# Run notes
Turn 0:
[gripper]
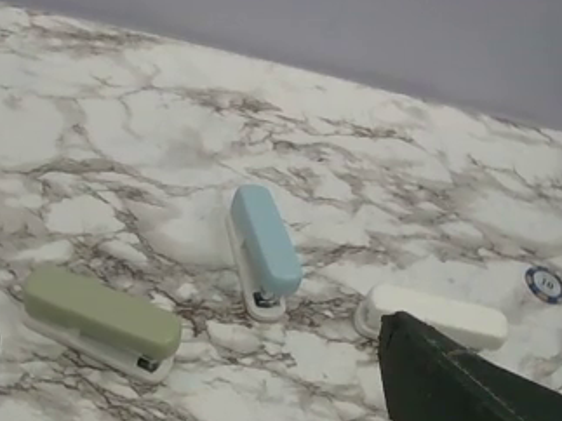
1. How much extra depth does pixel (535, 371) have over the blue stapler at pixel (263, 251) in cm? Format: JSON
{"value_cm": 7.6}
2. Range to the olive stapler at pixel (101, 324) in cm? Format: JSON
{"value_cm": 41.4}
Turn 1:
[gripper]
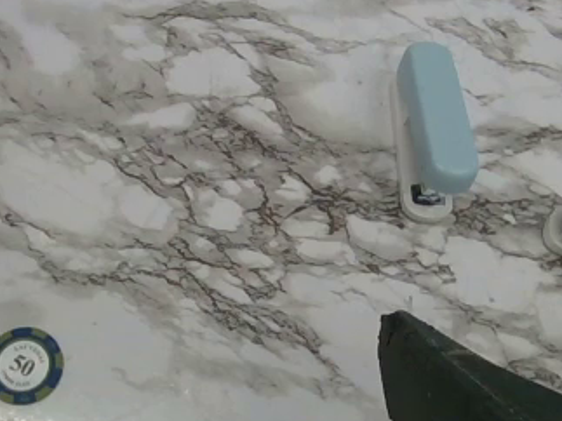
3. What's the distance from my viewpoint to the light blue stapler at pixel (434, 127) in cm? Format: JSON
{"value_cm": 38.6}
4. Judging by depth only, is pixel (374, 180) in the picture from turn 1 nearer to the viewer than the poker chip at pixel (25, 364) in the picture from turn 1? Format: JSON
{"value": false}
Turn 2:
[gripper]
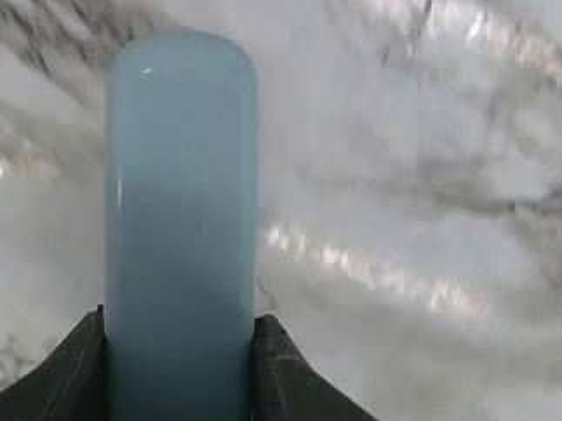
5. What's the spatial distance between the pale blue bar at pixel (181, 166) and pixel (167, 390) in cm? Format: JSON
{"value_cm": 4.1}
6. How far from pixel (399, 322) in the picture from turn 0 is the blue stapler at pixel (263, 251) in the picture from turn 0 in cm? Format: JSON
{"value_cm": 34.8}
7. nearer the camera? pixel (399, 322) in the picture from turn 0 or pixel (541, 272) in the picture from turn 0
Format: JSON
{"value": "pixel (399, 322) in the picture from turn 0"}
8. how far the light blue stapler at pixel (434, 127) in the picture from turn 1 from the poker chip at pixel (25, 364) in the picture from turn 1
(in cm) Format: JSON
{"value_cm": 25.2}
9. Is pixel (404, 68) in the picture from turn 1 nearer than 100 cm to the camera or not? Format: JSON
{"value": true}
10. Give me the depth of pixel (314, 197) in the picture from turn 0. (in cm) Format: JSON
{"value_cm": 60.8}
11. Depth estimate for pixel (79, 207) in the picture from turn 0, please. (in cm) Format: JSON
{"value_cm": 51.2}
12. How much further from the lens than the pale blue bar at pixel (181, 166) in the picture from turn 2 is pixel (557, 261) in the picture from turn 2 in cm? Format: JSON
{"value_cm": 7.2}
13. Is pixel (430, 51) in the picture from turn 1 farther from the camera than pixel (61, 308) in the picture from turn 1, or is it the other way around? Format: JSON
{"value": "pixel (430, 51) in the picture from turn 1"}
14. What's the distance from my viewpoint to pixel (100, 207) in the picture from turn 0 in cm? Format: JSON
{"value_cm": 51.9}
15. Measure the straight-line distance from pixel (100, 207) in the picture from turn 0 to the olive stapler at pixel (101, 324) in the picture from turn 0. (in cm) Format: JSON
{"value_cm": 13.2}
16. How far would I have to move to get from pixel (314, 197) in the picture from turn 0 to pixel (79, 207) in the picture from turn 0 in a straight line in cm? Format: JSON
{"value_cm": 20.7}
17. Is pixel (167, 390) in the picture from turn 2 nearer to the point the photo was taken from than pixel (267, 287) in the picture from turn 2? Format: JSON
{"value": true}
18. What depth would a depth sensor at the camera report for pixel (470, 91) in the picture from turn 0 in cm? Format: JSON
{"value_cm": 78.4}
